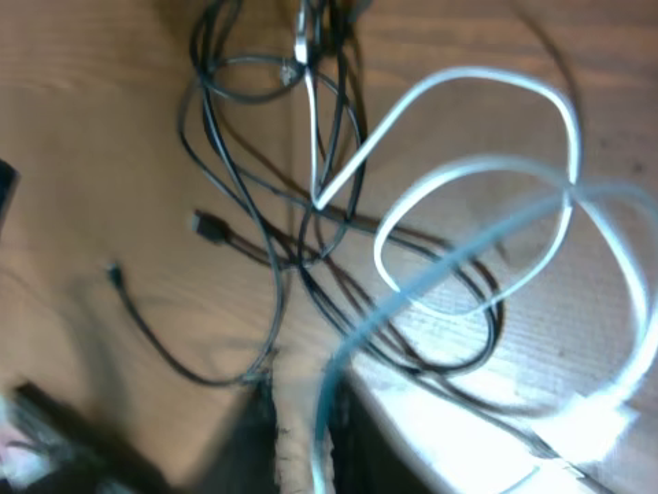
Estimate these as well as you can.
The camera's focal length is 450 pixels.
### For this image, determine the depth of pixel 470,409. Round it. Don't use digits.
Twenty-seven centimetres.

### How far are pixel 479,457 and pixel 28,435 from each other? Round it. Don't use digits.
Fifty-seven centimetres.

### Can you tell how far pixel 649,45 is from the camera? Round it. Don't use digits.
Twenty centimetres.

